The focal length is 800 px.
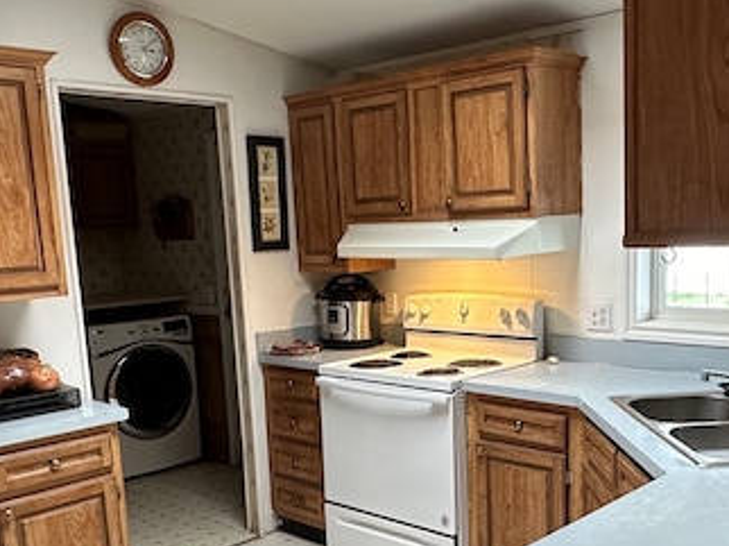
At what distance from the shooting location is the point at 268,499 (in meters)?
3.90

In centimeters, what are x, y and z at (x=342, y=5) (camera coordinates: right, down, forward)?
(-7, -105, 335)

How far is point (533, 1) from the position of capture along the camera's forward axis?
3063 mm

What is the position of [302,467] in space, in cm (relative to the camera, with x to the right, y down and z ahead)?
(-29, 93, 373)

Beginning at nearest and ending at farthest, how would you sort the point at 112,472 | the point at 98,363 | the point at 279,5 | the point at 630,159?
1. the point at 630,159
2. the point at 112,472
3. the point at 279,5
4. the point at 98,363

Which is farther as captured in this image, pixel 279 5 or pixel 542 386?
pixel 279 5

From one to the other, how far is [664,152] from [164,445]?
434 centimetres

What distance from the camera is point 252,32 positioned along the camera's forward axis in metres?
3.73

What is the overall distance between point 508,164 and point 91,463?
6.06 feet

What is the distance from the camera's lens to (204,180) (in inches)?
206

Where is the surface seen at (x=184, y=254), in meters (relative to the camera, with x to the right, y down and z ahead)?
(-1.16, -0.10, 5.38)

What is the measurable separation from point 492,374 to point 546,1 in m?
1.42

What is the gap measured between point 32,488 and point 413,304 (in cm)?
187

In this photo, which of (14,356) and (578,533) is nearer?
(578,533)

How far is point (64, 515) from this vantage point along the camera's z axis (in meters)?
2.65

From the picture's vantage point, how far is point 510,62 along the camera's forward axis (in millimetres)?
3052

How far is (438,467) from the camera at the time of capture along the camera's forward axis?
3033 mm

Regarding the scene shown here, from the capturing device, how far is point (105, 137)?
5.47m

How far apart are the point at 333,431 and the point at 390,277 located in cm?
96

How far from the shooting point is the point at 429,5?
10.6ft

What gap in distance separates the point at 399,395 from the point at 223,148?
147 cm

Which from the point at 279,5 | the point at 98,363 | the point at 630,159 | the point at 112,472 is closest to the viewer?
the point at 630,159

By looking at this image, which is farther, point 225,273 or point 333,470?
point 225,273
